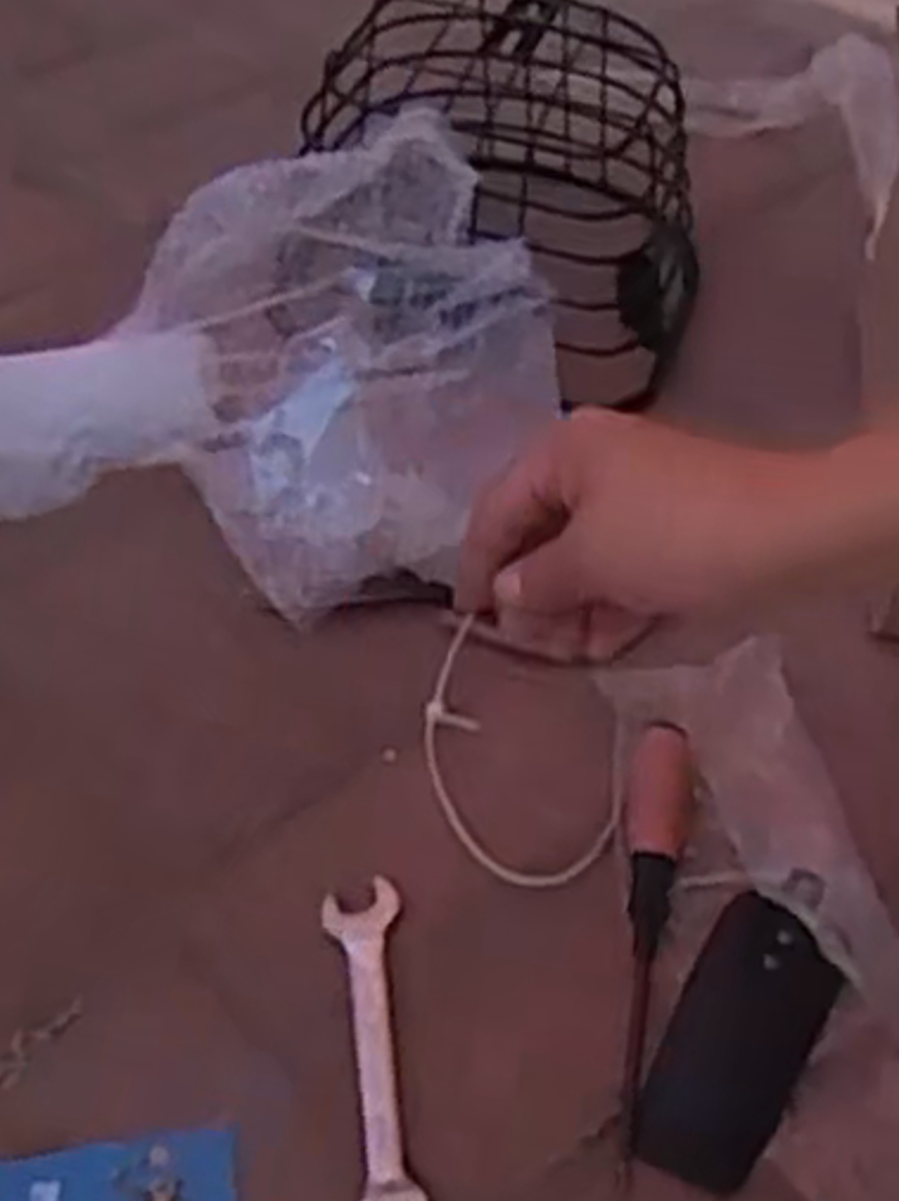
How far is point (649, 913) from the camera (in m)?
0.658
